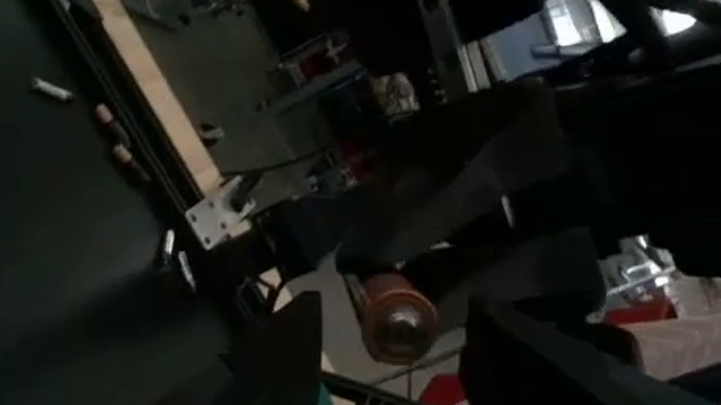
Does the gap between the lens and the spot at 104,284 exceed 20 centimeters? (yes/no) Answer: yes
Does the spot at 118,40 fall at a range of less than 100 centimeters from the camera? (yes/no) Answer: yes
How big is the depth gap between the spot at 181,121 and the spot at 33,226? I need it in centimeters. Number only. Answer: 31.9
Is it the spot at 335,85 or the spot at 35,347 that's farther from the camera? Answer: spot at 335,85
